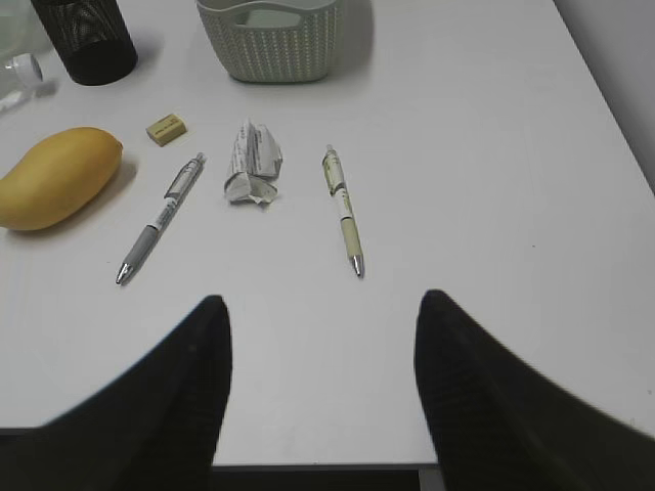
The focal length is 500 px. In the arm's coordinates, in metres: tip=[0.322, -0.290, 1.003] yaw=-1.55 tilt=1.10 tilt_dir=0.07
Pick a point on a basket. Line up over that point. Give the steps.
Basket: at (271, 39)
Spot straight below the gripper: below the picture
Error right in the picture ≈ -0.057 m
Error up in the picture ≈ 0.387 m
Picture right, in the arm's axes = (cos(yaw), sin(yaw)) = (cos(-1.55), sin(-1.55)) = (0.021, -1.000)
Picture up, in the arm's axes = (-sin(yaw), cos(yaw)) = (1.000, 0.021)
Move = error right × picture right + error up × picture up = -0.057 × (0.021, -1.000) + 0.387 × (1.000, 0.021) = (0.386, 0.065) m
New position = tip + move = (0.322, -0.290) + (0.386, 0.065) = (0.708, -0.225) m
Distance to move = √(0.386² + 0.065²) = 0.391 m
Lined up already (within 0.02 m)? 0.391 ≥ 0.02, so no
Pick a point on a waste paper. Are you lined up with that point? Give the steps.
Waste paper: at (253, 165)
Spot straight below the gripper: below the picture
Error right in the picture ≈ -0.073 m
Error up in the picture ≈ 0.258 m
Picture right, in the arm's axes = (cos(yaw), sin(yaw)) = (cos(-1.55), sin(-1.55)) = (0.021, -1.000)
Picture up, in the arm's axes = (-sin(yaw), cos(yaw)) = (1.000, 0.021)
Move = error right × picture right + error up × picture up = -0.073 × (0.021, -1.000) + 0.258 × (1.000, 0.021) = (0.256, 0.078) m
New position = tip + move = (0.322, -0.290) + (0.256, 0.078) = (0.578, -0.212) m
Distance to move = √(0.256² + 0.078²) = 0.268 m
Lined up (within 0.02 m)? 0.268 ≥ 0.02, so no
